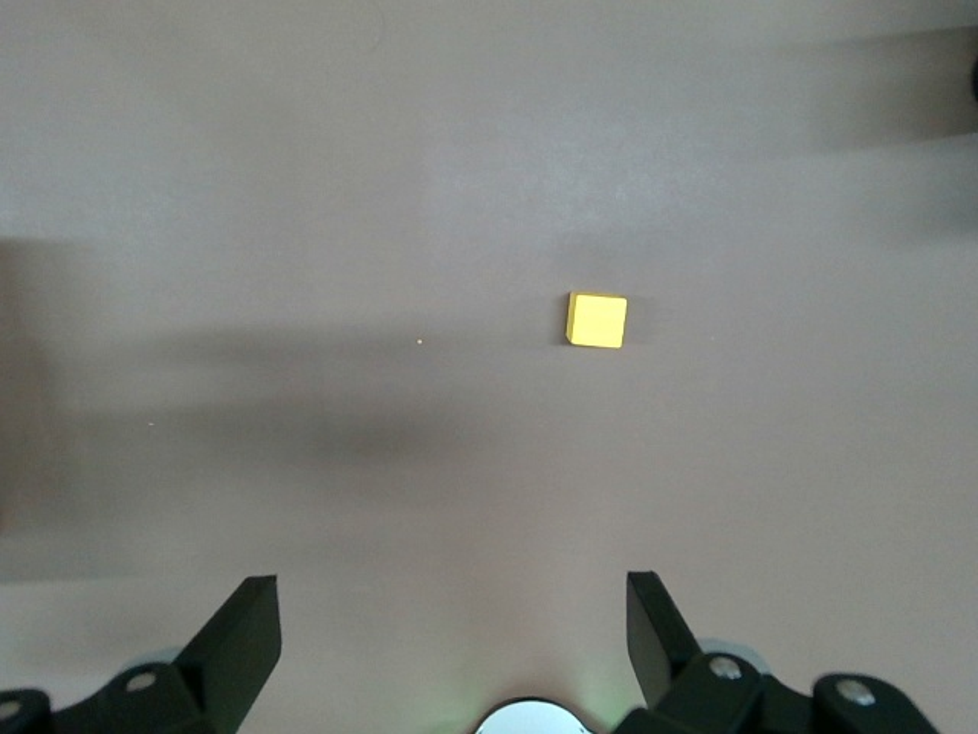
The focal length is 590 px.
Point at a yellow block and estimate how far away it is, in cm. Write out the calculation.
Location: (596, 314)
Edges: (569, 317), (624, 322)
Size in pixels = sqrt((624 - 569)^2 + (322 - 317)^2) = 55 px
Physical size: about 5.3 cm
Depth = focal length * physical size / size in pixels = 590 * 5.3 / 55 = 56.9 cm
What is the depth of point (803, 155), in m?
0.591
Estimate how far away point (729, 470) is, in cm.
66.3
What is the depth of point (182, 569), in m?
0.693
